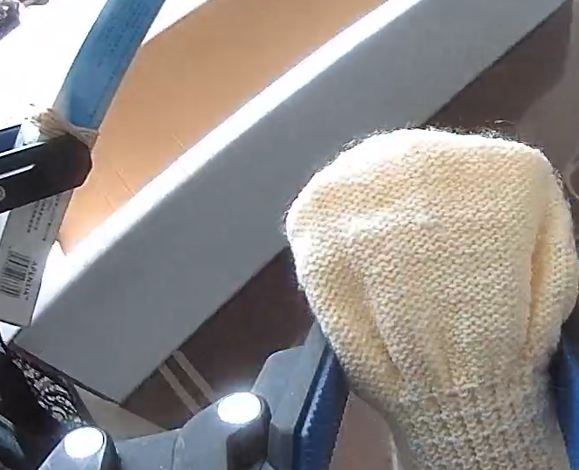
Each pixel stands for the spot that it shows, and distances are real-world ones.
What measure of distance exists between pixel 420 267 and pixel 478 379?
2.4 centimetres

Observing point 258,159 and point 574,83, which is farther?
point 574,83

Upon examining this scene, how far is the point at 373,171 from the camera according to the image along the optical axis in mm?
101

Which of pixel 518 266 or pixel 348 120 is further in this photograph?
pixel 348 120

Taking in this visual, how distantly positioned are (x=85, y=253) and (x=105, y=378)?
0.089 meters

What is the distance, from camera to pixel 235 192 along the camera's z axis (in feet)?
0.938

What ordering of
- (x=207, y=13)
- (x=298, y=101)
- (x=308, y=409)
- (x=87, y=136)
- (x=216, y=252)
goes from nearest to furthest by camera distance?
(x=308, y=409), (x=87, y=136), (x=298, y=101), (x=216, y=252), (x=207, y=13)

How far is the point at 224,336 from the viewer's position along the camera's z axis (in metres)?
0.326

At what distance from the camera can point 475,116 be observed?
0.355 metres

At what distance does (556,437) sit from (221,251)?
0.761ft

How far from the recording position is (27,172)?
7.16 inches

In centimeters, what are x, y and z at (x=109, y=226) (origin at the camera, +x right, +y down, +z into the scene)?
(-9.0, -0.2, 25.7)

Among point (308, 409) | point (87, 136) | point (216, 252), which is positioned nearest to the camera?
point (308, 409)

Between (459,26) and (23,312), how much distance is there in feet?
1.009

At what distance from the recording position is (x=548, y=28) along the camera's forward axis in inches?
14.99

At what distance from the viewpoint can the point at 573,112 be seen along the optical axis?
1.086 ft

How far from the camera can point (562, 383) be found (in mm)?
88

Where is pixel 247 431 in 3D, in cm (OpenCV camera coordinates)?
(-0.8, 3.1, 8.1)

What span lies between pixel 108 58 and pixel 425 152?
0.147m

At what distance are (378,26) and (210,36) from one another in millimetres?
261

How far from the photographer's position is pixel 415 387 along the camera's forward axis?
0.313ft

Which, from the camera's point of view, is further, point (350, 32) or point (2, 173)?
point (350, 32)

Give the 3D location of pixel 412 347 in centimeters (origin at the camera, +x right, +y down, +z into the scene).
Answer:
(2.1, 2.1, 9.4)
